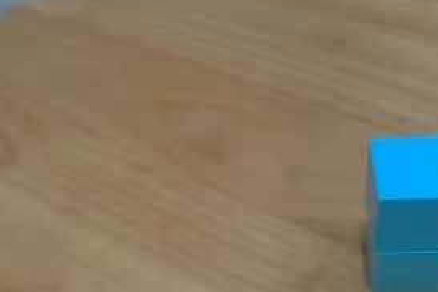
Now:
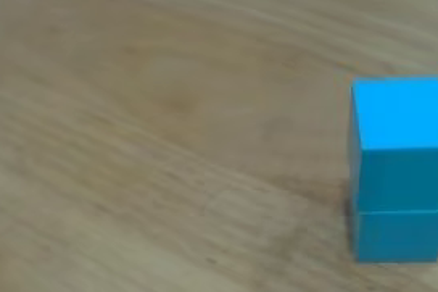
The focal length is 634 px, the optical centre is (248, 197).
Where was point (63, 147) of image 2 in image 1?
[109, 191]
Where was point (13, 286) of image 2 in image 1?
out of view
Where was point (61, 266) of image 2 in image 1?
out of view
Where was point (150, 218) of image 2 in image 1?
[189, 256]
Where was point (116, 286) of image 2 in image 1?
out of view
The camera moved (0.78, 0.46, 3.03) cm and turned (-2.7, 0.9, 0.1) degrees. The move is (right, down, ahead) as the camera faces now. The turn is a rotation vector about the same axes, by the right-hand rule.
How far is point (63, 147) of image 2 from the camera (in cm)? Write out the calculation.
Same point in image 1: (109, 191)
Lens distortion: small
With the camera's turn undone = (109, 191) rotated by (2.7, -0.9, -0.1) degrees = (98, 161)
Shift in x = 98 - 63 = 35 px
Pixels from centre = 98 - 248 = -150 px
Depth = (focal length · move right - pixels from centre · move ahead) / shift = (634 · 0.78 - (-150) · 3.03) / 35 = (494.52 - (-454.5)) / 35 = 949.02 / 35 = 27.1 cm
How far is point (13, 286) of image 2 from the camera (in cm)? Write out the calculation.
Same point in image 1: out of view, so can't triangulate
Estimated depth ≈ 22.7 cm
